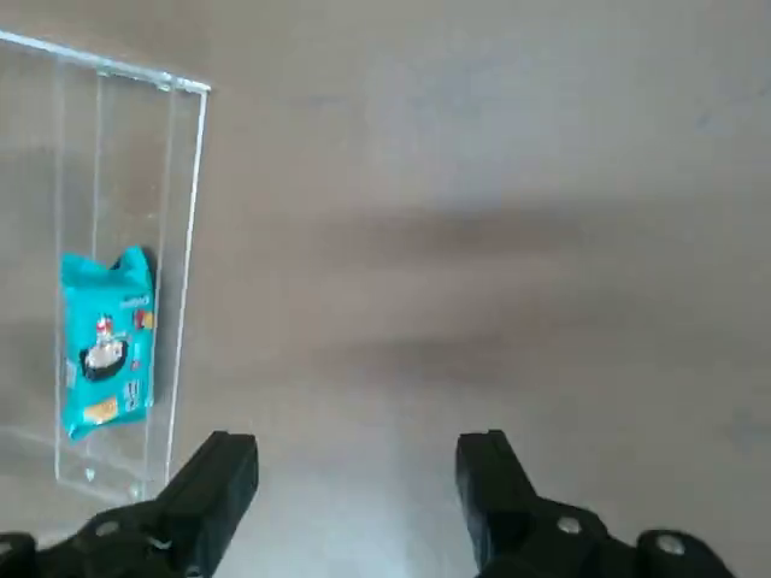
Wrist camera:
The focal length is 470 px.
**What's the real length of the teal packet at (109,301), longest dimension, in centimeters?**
Measured along its longest side, the teal packet at (109,301) is about 10.7 cm.

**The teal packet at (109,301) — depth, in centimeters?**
In camera coordinates, the teal packet at (109,301) has a depth of 29.1 cm.

